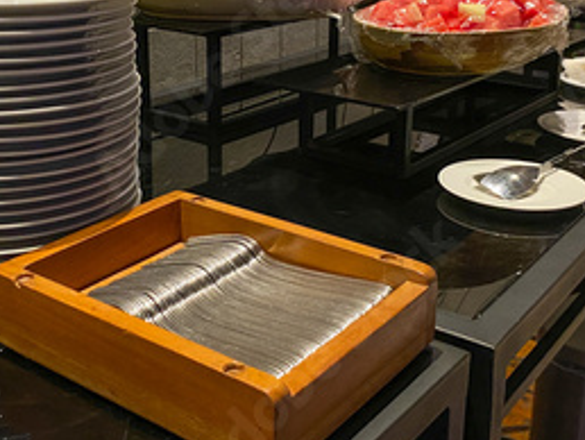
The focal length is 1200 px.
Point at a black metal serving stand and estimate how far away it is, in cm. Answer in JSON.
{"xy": [214, 91], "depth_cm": 143.1}
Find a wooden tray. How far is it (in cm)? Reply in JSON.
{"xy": [191, 368], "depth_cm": 87.0}
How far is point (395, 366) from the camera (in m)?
0.951
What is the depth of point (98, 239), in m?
1.053
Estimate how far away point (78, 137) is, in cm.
106.0
